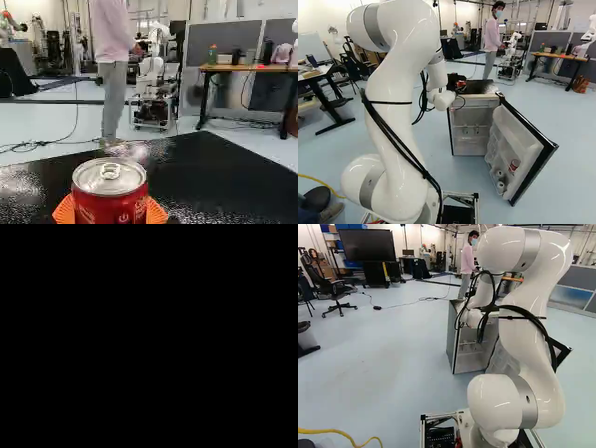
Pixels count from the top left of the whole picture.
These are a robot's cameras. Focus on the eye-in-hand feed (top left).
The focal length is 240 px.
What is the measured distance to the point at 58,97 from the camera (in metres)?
4.952

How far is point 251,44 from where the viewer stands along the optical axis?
3294mm

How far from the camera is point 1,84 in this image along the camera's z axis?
4935 millimetres

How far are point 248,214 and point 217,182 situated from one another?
7.9 cm

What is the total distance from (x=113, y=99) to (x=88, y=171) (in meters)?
2.109

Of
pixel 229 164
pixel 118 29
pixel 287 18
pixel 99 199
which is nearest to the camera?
pixel 99 199

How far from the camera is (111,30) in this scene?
2.029 meters

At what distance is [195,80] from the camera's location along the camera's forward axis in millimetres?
3633

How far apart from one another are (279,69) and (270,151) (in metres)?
0.849

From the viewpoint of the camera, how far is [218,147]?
50.8cm

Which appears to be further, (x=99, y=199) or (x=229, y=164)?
(x=229, y=164)

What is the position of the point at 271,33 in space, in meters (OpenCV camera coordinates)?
(1.364, -0.845, 3.191)

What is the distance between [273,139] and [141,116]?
1.514 meters

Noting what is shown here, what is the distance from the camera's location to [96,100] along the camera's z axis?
4.686 metres

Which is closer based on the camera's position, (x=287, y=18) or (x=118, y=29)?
(x=118, y=29)

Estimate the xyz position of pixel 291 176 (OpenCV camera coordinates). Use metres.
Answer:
(0.222, 0.103, 0.394)

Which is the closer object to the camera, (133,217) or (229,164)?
(133,217)

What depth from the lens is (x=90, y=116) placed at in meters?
3.672

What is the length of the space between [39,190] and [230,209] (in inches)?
10.93

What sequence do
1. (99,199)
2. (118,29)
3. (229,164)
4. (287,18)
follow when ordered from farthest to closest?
(287,18) > (118,29) > (229,164) > (99,199)

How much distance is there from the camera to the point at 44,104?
4424 mm

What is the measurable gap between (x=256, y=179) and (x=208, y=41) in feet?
10.795

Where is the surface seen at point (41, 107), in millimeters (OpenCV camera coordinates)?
(-1920, -94, 4195)
